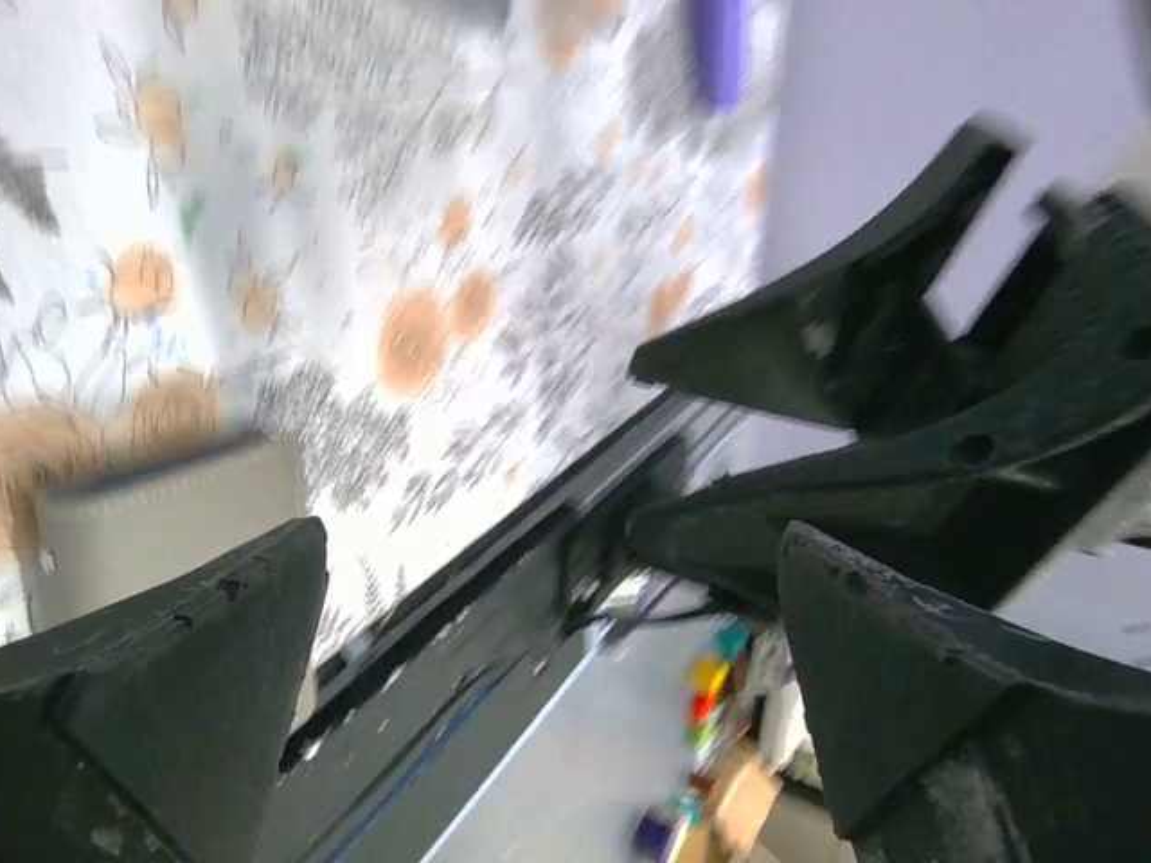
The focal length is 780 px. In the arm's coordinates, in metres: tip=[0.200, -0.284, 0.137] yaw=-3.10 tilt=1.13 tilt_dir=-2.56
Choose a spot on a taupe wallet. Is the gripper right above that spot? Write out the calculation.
Taupe wallet: at (144, 522)
Where the gripper would land: (128, 420)
Offset right in the image ≈ -0.006 m (measured in the arm's xy plane; from this camera angle, the point appears right of the landing spot)
Offset up in the image ≈ -0.027 m
Image right, in the arm's axes = (cos(yaw), sin(yaw)) = (cos(-3.10), sin(-3.10)) = (-0.999, -0.042)
Image up, in the arm's axes = (-sin(yaw), cos(yaw)) = (0.042, -0.999)
Move = offset right * image right + offset up * image up = -0.006 * (-0.999, -0.042) + (-0.027) * (0.042, -0.999) = (0.005, 0.027) m
Target = tip + move = (0.200, -0.284) + (0.005, 0.027) = (0.205, -0.257) m
Distance to move = sqrt(0.005^2 + 0.027^2) = 0.027 m
Lined up (within 0.02 m)? 0.027 >= 0.02, so no
